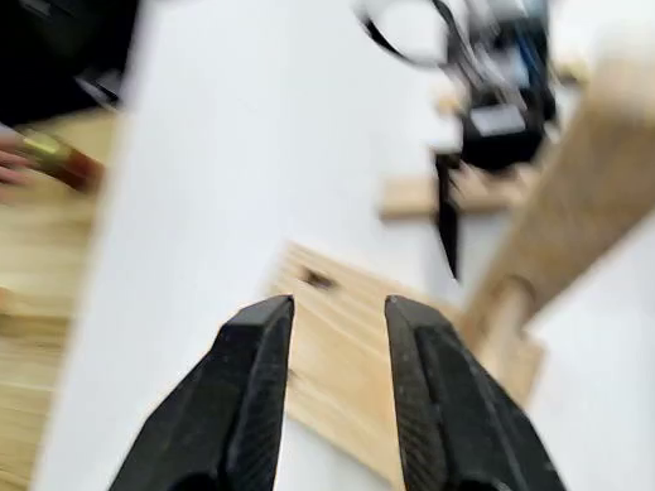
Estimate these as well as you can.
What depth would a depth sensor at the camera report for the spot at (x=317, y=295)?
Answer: Around 0.361 m.
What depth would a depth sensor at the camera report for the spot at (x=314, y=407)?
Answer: Around 0.319 m.
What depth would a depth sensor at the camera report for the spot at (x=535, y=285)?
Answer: Around 0.189 m.
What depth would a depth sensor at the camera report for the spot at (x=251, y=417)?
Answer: Around 0.061 m.
